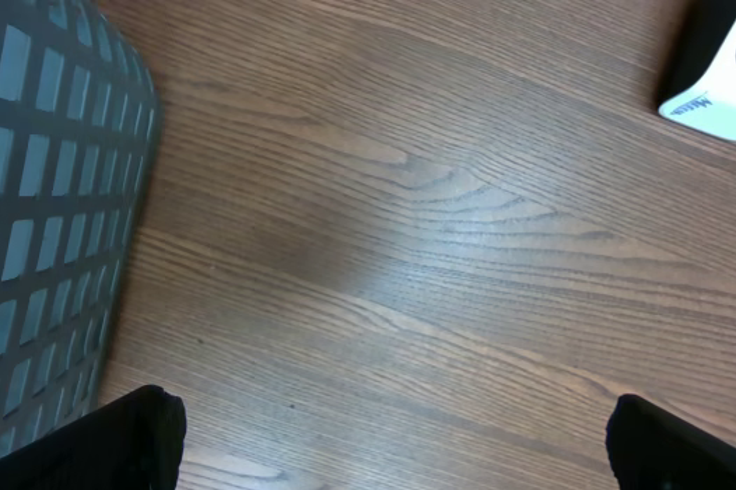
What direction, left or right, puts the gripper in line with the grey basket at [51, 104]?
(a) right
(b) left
b
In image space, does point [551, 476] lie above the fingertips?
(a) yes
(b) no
b
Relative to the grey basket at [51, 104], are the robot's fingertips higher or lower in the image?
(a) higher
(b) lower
b
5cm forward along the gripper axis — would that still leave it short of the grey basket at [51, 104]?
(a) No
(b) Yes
b
